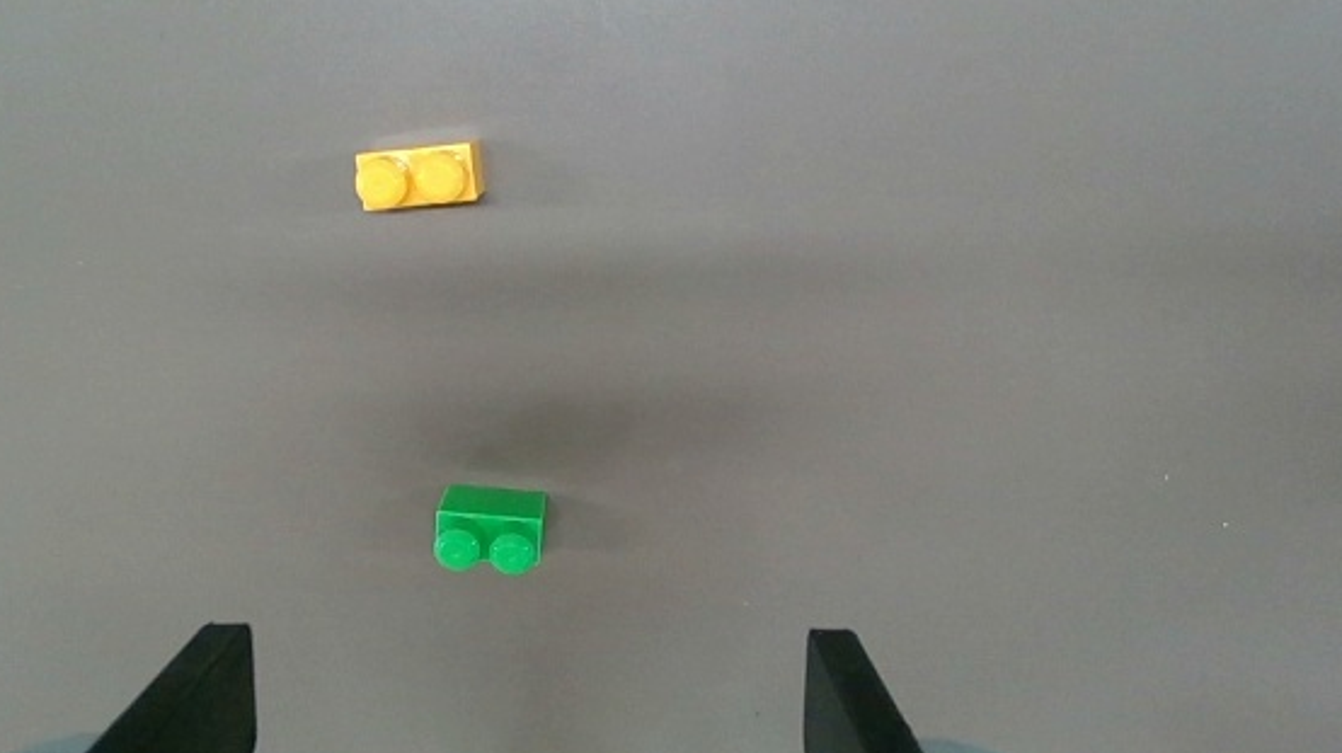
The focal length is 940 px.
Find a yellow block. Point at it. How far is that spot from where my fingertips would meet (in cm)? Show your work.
Where the fingertips would meet: at (534, 651), depth ~ 16.4 cm
Yellow block: at (444, 175), depth ~ 50.9 cm
Ahead = object depth - fingertip depth = 50.9 - 16.4 = 34.5 cm
Right of the fingertips ~ -7.0 cm
Down from the fingertips ~ -12.8 cm
Distance = sqrt(ahead**2 + right**2 + down**2) = sqrt(34.5**2 + (-7.0)**2 + (-12.8)**2) = 37.5 cm
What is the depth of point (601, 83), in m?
0.528
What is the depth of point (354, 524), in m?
0.600
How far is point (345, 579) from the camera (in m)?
0.611
